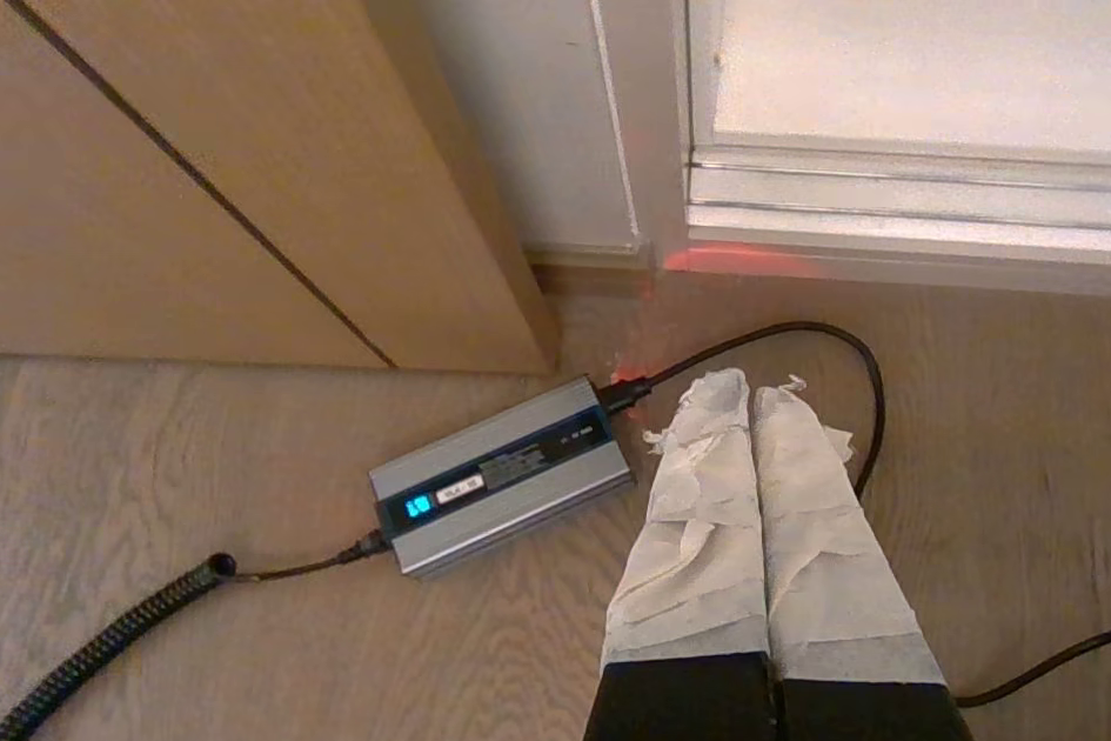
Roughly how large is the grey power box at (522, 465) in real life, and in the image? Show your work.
True size ≈ 22.0 cm
Edge pixels: (384, 531), (608, 425)
Size in the image = √((608 − 384)² + (531 − 425)²) = 248 px
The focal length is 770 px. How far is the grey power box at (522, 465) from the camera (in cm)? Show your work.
Depth = focal length × true size / size in the image = 770 × 22.0 / 248 = 68.3 cm
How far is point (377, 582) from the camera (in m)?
0.721
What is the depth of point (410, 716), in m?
0.685
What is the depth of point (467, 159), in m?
0.475
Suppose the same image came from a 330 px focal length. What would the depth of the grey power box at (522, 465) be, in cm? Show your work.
Depth = focal length × true size / size in the image = 330 × 22.0 / 248 = 29.3 cm
